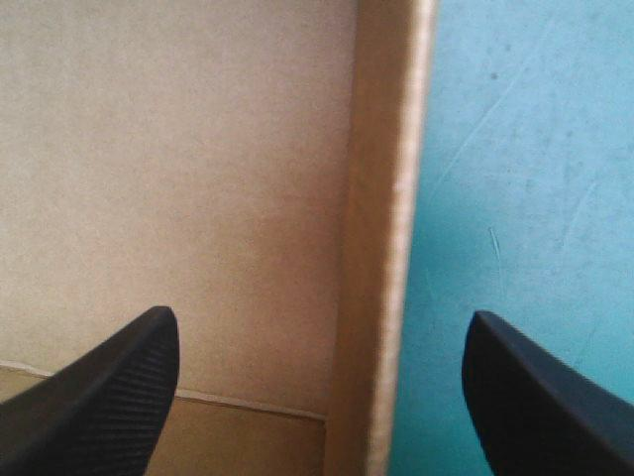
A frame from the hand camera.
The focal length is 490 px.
pixel of the tray floor ... [178, 149]
distance between the spot at [467, 252] and the spot at [87, 299] (cm) ... 14
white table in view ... nope
direct distance the spot at [64, 151]–the spot at [322, 94] (cm) ... 10
